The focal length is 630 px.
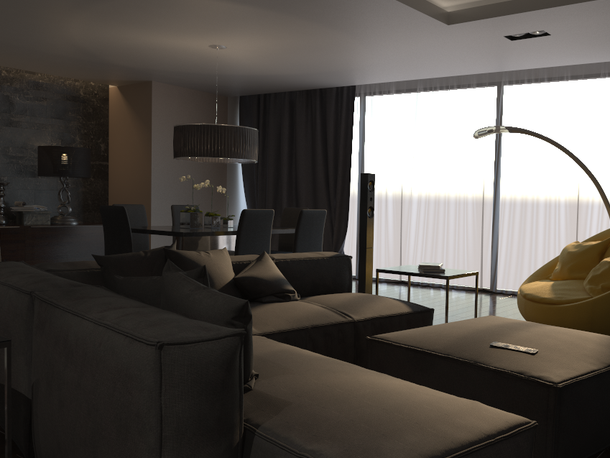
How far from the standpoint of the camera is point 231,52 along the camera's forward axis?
6408mm

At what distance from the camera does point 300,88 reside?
8.29 m

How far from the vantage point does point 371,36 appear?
553 centimetres

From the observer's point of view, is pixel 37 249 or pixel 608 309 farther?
pixel 37 249

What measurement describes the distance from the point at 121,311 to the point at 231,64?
17.5 feet

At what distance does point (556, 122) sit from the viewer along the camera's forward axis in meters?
6.88

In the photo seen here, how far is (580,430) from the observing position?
238 centimetres

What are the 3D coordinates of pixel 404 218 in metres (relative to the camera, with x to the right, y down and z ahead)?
(1.27, -0.14, 8.03)

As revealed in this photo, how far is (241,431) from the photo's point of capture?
1.82m

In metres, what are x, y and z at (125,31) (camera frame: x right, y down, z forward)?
(-1.58, -1.75, 5.75)

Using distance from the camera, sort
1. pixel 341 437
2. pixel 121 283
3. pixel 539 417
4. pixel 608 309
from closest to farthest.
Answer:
pixel 341 437 → pixel 539 417 → pixel 121 283 → pixel 608 309

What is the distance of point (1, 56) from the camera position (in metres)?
7.05

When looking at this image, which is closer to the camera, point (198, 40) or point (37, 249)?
point (198, 40)

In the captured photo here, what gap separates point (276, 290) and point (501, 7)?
285 cm

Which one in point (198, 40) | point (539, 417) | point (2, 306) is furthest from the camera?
point (198, 40)

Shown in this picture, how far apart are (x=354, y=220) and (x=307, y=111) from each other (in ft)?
5.40

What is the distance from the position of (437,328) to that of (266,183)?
245 inches

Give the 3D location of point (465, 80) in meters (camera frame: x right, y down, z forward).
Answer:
(1.93, -1.79, 7.49)

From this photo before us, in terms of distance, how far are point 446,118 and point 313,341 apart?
16.6ft

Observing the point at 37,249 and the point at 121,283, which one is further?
the point at 37,249

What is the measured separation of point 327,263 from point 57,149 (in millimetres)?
4656

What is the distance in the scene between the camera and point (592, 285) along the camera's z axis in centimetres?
442

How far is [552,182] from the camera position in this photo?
6.90 metres
